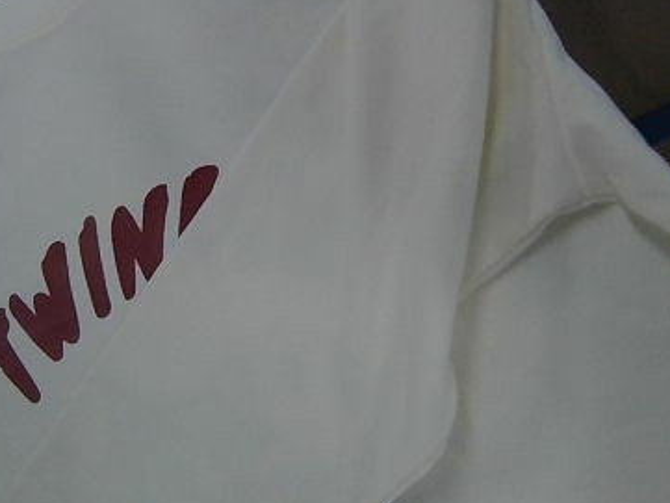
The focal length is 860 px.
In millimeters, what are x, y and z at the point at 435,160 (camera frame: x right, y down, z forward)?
(36, -33, 308)

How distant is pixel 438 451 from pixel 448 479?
1.1 centimetres

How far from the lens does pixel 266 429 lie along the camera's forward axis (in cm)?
35.9

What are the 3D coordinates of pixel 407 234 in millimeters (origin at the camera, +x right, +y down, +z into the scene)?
(26, -6, 317)

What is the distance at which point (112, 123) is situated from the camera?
0.382 m

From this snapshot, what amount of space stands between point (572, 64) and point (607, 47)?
1.2 cm

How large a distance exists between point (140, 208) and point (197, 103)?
56mm

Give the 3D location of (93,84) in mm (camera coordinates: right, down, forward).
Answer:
(-111, -77, 384)

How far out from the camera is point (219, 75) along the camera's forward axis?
355 millimetres

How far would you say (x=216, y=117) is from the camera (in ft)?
1.175

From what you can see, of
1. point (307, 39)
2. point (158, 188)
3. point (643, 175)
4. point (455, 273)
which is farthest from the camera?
point (158, 188)

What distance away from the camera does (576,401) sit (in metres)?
0.302

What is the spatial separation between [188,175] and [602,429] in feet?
0.624

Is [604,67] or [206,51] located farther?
[206,51]

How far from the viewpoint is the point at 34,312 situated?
0.412 metres

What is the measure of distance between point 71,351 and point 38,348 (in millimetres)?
22

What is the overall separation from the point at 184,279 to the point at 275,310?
4.6cm

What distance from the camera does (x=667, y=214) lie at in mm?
283

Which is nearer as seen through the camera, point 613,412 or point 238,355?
point 613,412

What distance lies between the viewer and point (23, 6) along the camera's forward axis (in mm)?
398

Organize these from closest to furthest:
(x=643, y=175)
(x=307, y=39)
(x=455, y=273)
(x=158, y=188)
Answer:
(x=643, y=175)
(x=455, y=273)
(x=307, y=39)
(x=158, y=188)

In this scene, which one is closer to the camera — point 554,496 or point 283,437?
point 554,496

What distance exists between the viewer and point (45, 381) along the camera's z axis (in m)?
0.413
